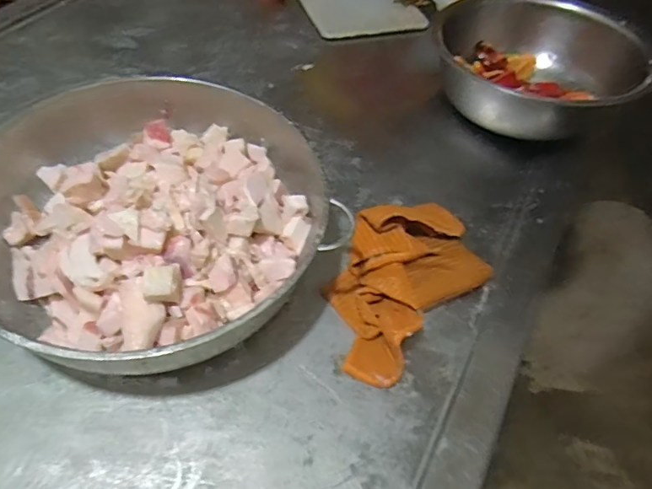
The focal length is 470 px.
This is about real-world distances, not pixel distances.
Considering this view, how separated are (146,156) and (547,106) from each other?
57.1 cm

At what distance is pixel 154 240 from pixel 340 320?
0.231 metres

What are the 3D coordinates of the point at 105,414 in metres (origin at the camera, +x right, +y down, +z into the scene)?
(-0.225, 0.173, 0.465)

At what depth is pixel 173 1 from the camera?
3.086ft

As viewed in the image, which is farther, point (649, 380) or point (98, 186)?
point (649, 380)

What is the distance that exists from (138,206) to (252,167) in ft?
0.565

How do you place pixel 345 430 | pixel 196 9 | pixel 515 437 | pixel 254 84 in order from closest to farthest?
pixel 345 430 < pixel 254 84 < pixel 196 9 < pixel 515 437

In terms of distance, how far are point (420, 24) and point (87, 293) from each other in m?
0.797

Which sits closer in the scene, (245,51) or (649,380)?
(245,51)

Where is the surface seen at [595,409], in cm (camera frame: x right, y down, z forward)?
(74.0, 45.7, 138.6)

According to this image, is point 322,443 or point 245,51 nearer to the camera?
point 322,443

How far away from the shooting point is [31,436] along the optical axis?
0.442 meters

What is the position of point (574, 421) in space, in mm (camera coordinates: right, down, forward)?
(676, 484, 1365)

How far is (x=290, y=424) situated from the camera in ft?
1.612

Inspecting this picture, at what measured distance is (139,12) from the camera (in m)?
0.901

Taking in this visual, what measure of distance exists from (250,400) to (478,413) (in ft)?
0.787

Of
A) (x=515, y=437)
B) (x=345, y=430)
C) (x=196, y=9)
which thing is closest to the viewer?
(x=345, y=430)

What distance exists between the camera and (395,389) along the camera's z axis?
52.5 centimetres

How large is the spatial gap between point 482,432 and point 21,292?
0.511m

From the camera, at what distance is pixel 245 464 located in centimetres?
46.5

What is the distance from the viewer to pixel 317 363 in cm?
52.7

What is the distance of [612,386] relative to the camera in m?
1.395

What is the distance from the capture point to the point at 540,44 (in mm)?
849
